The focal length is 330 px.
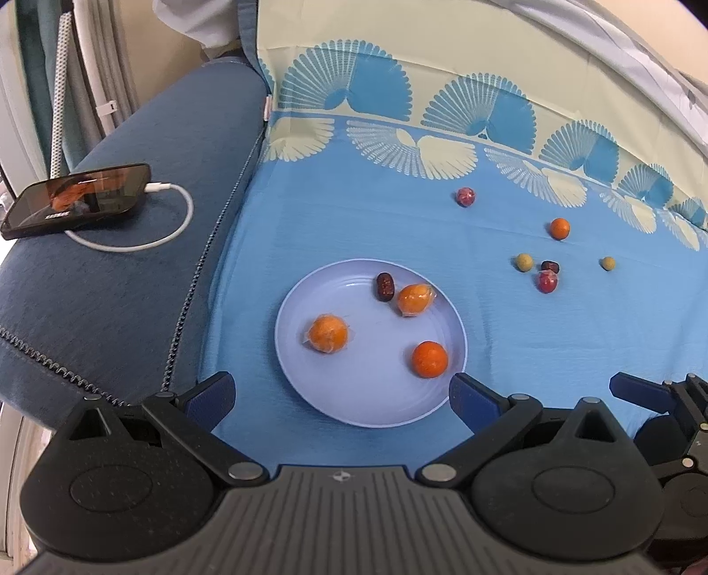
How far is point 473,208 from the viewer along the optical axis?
0.50 metres

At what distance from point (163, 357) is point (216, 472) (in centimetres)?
22.9

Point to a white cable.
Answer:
[191,206]

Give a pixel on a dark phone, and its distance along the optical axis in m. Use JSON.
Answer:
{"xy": [75, 199], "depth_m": 0.205}

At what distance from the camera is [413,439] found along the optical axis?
0.929ft

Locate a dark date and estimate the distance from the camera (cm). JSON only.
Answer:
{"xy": [385, 286], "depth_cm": 36.9}

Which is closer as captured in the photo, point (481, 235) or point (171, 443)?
point (171, 443)

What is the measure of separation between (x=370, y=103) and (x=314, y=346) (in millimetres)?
500

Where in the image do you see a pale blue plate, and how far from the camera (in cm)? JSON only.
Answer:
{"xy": [354, 403], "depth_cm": 29.7}

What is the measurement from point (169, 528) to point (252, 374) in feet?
0.91

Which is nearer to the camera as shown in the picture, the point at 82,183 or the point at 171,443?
the point at 171,443

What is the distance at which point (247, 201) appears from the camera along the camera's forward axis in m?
0.45

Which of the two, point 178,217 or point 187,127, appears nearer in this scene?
point 178,217

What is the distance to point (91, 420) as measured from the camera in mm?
72

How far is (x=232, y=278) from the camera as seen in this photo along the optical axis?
0.36m

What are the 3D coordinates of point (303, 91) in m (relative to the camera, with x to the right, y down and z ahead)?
(-0.078, -0.389, 0.536)

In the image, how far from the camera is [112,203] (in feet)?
0.69

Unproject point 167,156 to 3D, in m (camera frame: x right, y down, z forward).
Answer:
(-0.190, -0.150, 0.293)

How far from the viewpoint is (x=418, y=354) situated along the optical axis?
1.027ft

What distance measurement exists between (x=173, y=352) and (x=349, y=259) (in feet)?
0.79

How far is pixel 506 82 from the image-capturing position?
1.675 feet
